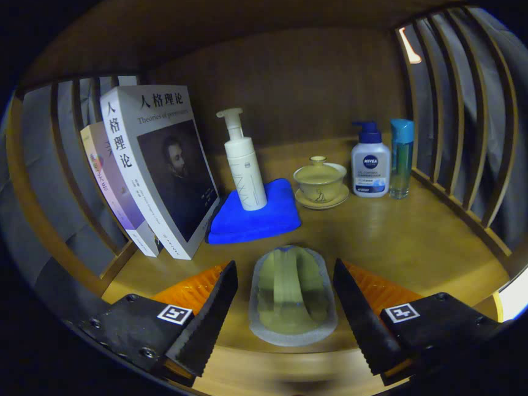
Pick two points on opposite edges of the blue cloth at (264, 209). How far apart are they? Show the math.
True span ≈ 13.0 cm
Edge pixels: (211, 224), (294, 202)
Span in the image = √((294 - 211)² + (224 - 202)²) = 86 px
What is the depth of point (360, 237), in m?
0.242
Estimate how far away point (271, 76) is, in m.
0.313
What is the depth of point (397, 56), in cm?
26.5
